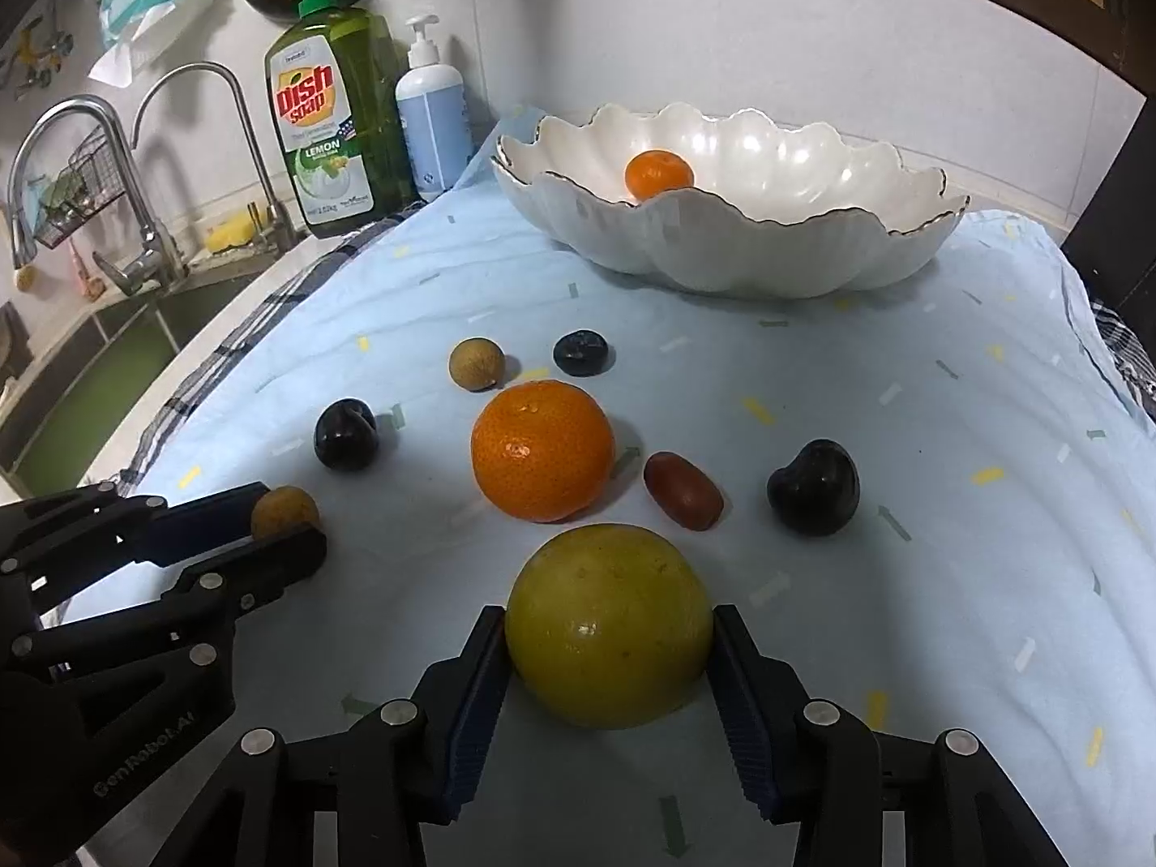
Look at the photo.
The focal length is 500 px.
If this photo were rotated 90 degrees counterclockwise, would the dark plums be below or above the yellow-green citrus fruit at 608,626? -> above
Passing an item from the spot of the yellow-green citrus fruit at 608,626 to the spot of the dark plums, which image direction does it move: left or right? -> right
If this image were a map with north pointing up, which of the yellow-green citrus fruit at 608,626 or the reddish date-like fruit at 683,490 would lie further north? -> the reddish date-like fruit
